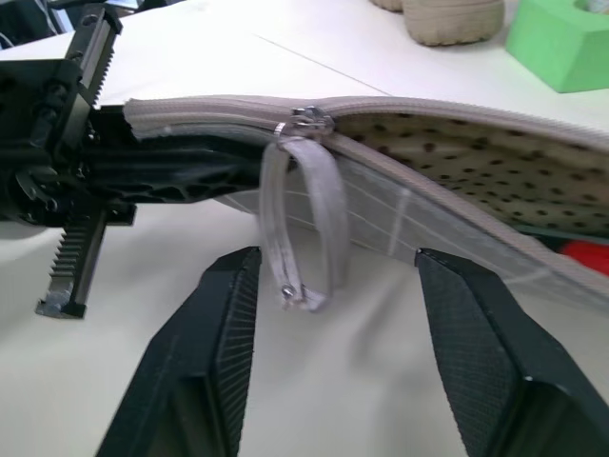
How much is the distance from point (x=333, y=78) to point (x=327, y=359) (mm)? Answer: ~282 mm.
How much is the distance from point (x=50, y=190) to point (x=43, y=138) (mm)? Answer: ~28 mm.
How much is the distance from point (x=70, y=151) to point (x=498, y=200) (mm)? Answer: ~148 mm.
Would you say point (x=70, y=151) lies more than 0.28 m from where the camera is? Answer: No.
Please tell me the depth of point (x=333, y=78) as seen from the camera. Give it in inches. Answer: ~14.0 in.
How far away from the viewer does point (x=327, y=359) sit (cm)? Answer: ~15.7 cm.
